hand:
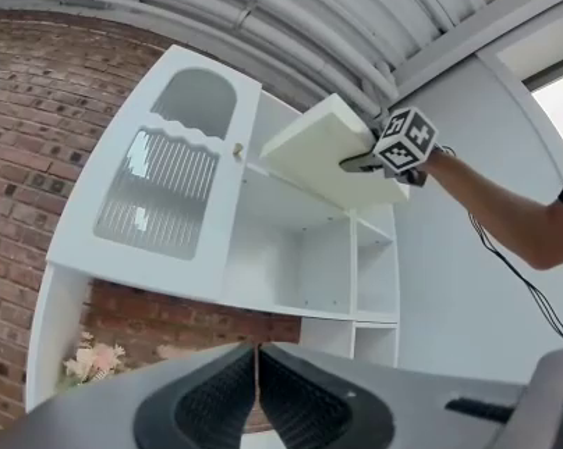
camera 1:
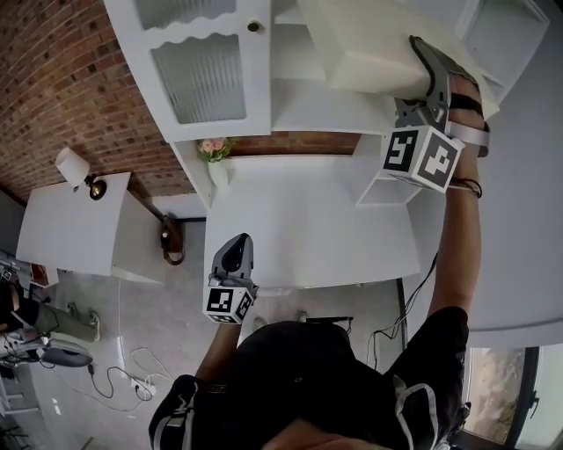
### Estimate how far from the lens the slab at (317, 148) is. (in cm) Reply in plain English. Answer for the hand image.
Around 45.3 centimeters.

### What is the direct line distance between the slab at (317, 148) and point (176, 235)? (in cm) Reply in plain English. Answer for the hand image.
I'd say 34.2 centimeters.

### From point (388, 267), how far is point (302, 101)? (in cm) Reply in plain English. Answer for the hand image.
About 124.2 centimeters apart.

